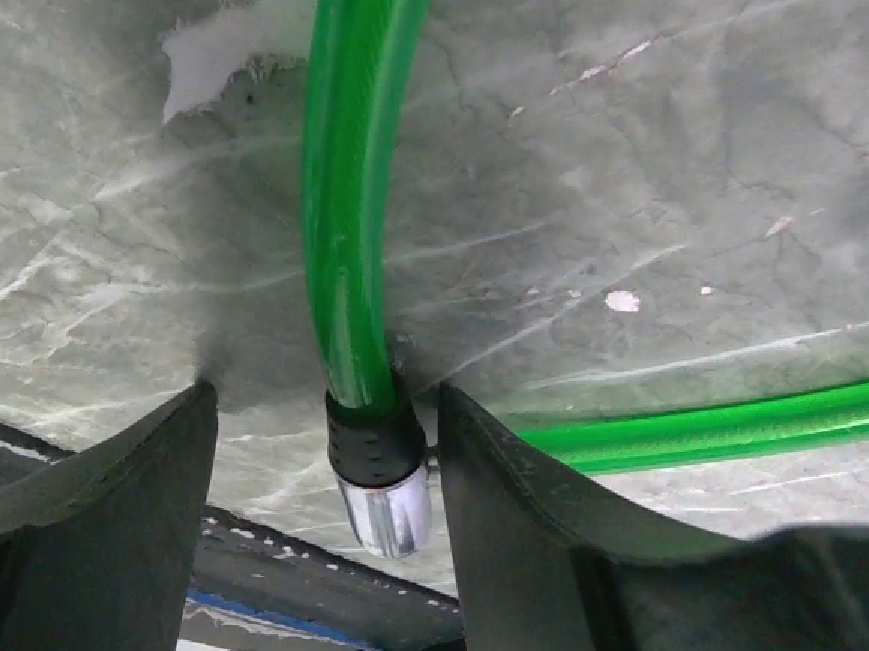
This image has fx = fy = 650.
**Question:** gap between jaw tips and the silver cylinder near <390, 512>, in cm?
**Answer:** 3.0 cm.

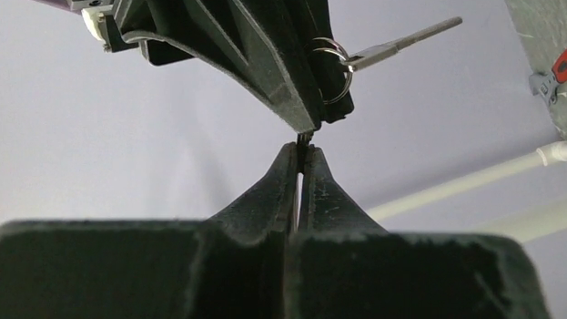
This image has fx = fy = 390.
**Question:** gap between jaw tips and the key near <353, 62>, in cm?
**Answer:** 4.2 cm.

